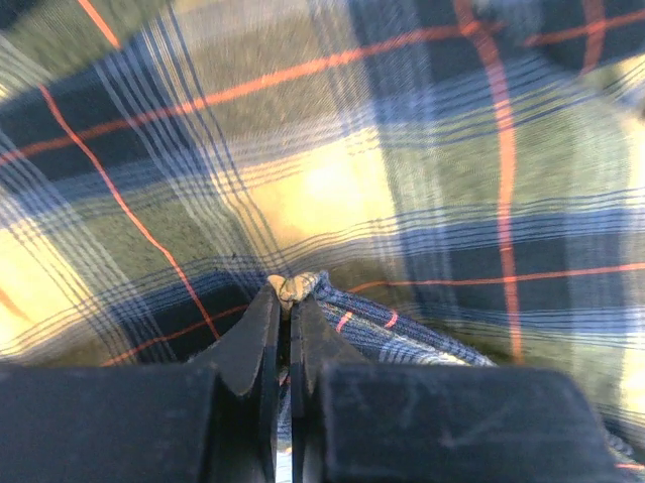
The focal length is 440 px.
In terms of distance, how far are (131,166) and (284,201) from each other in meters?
0.054

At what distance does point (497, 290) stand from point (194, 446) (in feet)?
0.511

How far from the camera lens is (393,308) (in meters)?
0.179

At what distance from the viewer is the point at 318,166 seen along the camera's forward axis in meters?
0.145

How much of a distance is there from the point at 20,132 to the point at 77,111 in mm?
22

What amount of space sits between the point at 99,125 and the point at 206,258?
6.2cm

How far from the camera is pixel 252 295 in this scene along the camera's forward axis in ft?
0.590

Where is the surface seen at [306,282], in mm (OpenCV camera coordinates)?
(-6, 15, 155)

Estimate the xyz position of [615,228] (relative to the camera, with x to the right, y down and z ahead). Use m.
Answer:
(0.096, -0.004, 0.150)

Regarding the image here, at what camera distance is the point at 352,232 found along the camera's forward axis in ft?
0.521

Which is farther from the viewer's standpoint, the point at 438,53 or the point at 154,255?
the point at 154,255

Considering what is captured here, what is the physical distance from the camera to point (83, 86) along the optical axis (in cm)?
13.0

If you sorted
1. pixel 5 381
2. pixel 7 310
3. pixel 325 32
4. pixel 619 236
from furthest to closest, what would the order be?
pixel 7 310 → pixel 619 236 → pixel 325 32 → pixel 5 381

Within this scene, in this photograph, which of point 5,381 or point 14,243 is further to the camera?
point 14,243

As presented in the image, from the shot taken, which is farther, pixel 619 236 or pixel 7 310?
pixel 7 310

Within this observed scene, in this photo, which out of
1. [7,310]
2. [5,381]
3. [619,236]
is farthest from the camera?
[7,310]

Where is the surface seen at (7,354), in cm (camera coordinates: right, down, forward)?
(-13.4, 4.8, 17.5)

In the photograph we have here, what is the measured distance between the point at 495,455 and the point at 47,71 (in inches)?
6.13

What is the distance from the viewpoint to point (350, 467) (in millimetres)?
30

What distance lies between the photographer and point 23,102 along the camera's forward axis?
133 millimetres

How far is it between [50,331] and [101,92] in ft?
0.356

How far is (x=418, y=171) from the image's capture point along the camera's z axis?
14.5 cm

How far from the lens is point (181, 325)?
0.599 feet
